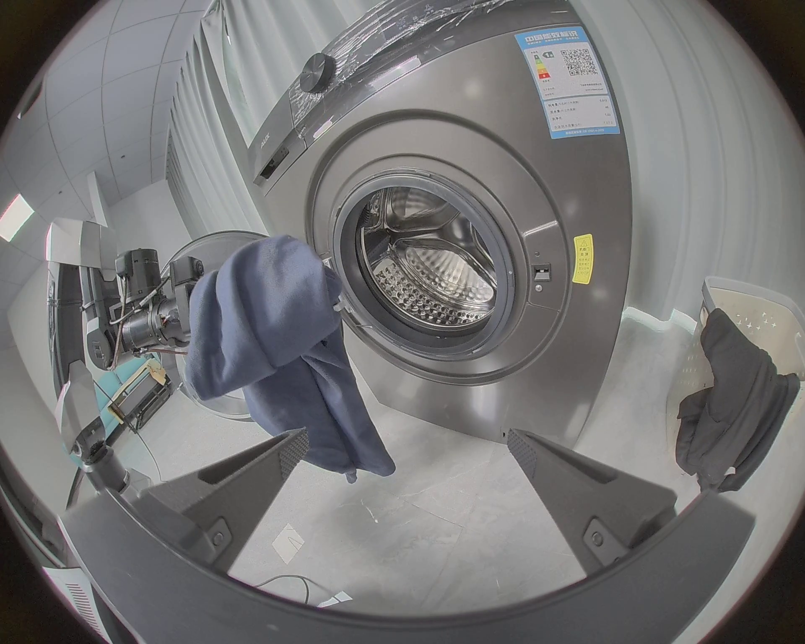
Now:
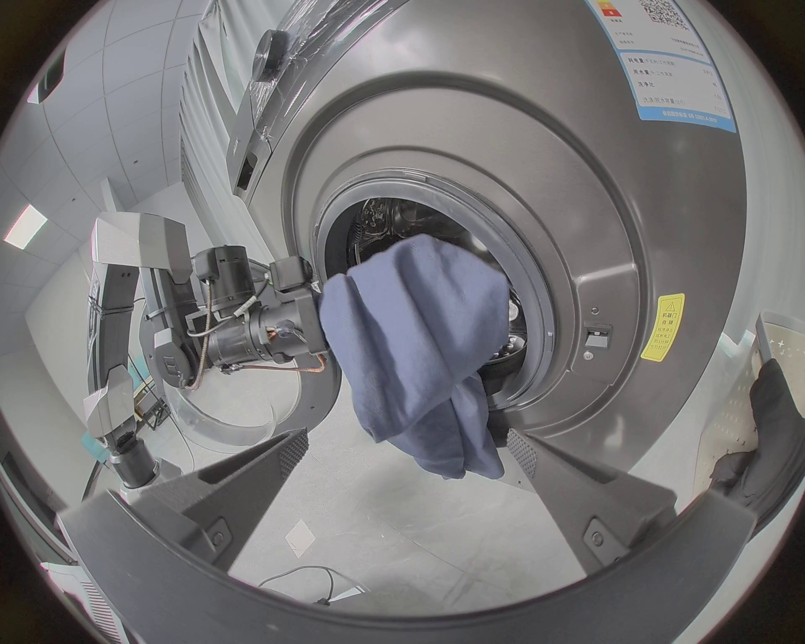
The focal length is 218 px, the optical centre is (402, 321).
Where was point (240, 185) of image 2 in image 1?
[263, 174]
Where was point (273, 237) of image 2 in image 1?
[290, 220]
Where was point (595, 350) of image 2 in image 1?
[543, 283]
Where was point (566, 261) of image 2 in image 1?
[515, 223]
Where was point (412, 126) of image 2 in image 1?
[421, 141]
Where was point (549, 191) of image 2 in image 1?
[501, 181]
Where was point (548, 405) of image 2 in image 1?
[518, 338]
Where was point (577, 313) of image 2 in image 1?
[526, 257]
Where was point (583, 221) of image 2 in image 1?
[522, 197]
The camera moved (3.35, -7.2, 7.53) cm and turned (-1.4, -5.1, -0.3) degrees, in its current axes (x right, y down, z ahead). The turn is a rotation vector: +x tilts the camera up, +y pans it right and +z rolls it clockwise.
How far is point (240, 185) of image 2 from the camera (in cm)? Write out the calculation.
In image 1: (263, 174)
Lens distortion: too large to triangulate
Depth by eye ≈ 29.0 cm
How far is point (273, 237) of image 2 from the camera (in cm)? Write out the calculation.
In image 1: (290, 220)
Lens distortion: too large to triangulate
Depth by eye ≈ 34.1 cm
